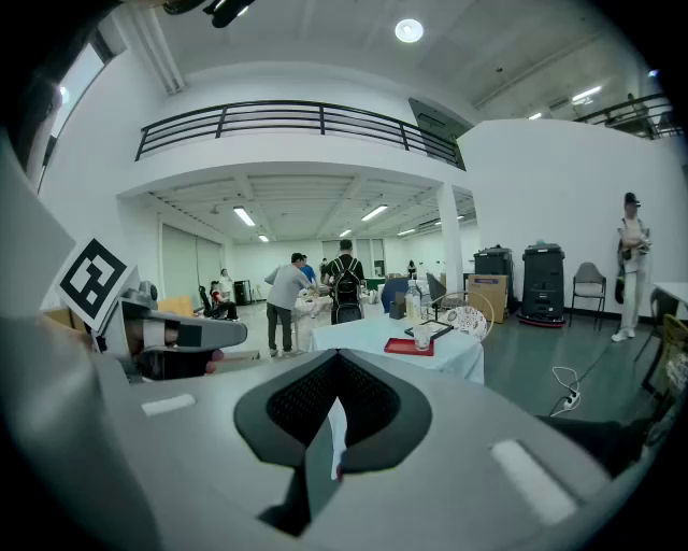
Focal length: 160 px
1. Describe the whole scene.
A wide fisheye view shows a large white indoor hall with a balcony and black railing above. Several people stand or sit in the background, beyond a table with a light blue cloth that holds a red tray and other items. Dark wheeled cases, a cardboard box, a chair and a standing person are on the right, with a gripper in the foreground.
2. How far into the scene is the tray at pixel (407, 347), counting from the camera, in meters? A rough figure will do.
0.6
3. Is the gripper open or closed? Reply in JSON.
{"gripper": "closed"}
4. Find the difference in distance from the camera, point (367, 257) versus point (486, 241). Use meters. A rough figure will do.
3.4
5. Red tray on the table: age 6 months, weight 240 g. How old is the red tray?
The red tray is 6 months old.
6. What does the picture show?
A gripper's fisheye view of a bright hall with people, a cloth-covered table and a balcony above.
